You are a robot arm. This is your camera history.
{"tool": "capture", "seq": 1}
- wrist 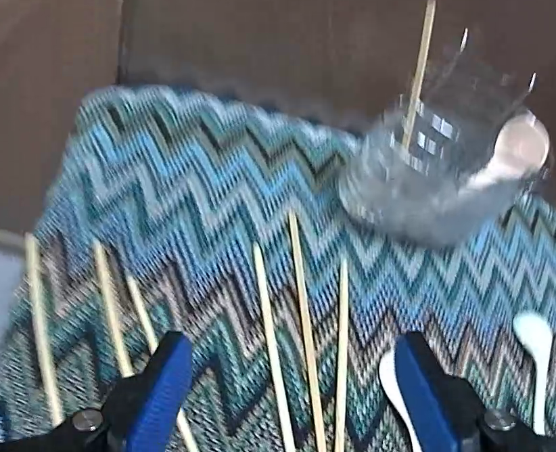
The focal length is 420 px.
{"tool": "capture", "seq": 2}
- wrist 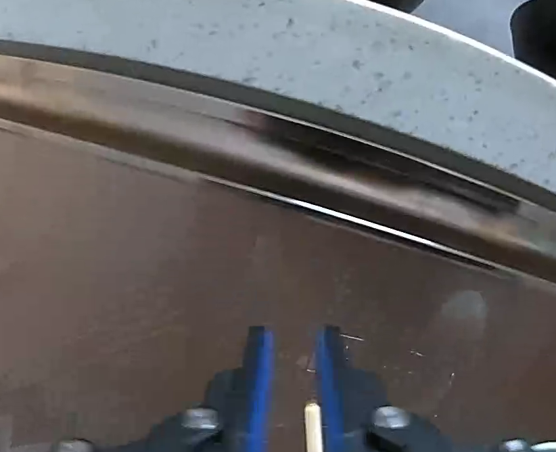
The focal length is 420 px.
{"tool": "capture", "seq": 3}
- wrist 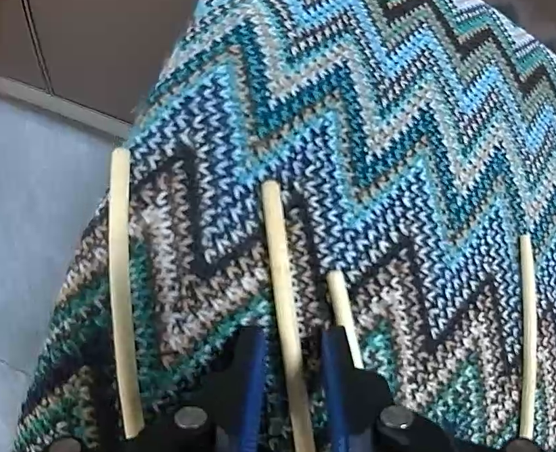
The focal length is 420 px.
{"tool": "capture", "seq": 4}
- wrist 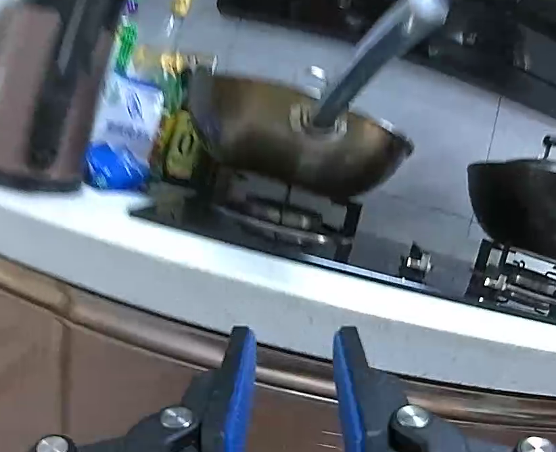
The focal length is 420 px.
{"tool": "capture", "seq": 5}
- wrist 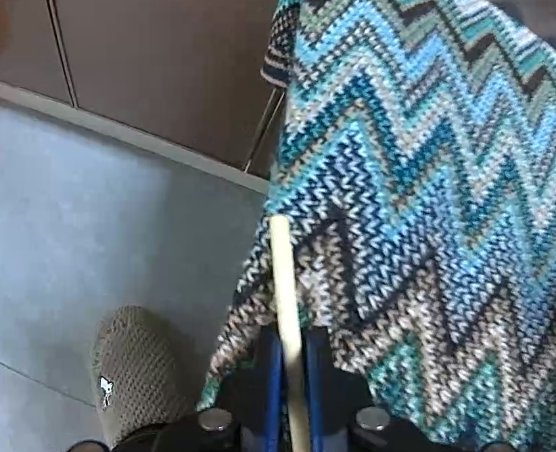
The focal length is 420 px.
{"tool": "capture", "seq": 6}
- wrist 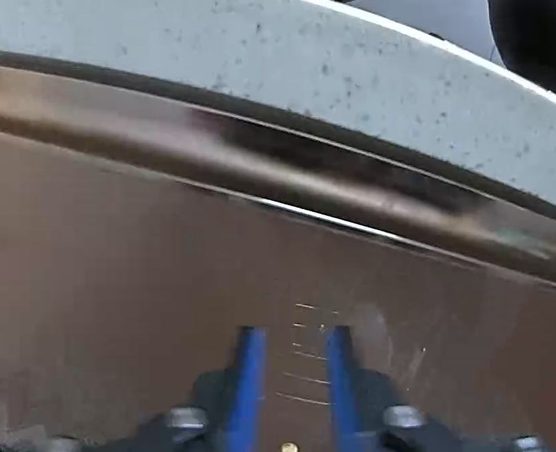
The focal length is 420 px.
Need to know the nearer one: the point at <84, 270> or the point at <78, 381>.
The point at <84, 270>.

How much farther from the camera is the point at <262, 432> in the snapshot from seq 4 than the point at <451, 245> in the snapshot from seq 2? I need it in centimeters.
15.3 cm.

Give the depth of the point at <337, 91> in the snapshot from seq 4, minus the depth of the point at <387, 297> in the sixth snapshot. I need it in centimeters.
18.1 cm.

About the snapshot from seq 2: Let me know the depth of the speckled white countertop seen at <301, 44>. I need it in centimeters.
13.8 cm.

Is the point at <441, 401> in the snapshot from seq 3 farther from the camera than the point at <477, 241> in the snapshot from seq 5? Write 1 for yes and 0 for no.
0

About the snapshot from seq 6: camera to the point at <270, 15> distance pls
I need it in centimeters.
13.4 cm.

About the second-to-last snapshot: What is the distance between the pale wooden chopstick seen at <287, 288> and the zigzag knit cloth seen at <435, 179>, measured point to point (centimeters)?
7.5 cm.

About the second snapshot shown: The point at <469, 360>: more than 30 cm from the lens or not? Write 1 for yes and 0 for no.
0

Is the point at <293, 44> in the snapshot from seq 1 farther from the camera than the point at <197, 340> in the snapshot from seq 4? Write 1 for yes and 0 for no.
1

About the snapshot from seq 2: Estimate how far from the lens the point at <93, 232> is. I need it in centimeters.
17.2 cm.

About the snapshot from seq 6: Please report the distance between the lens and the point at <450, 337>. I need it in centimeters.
18.9 cm.

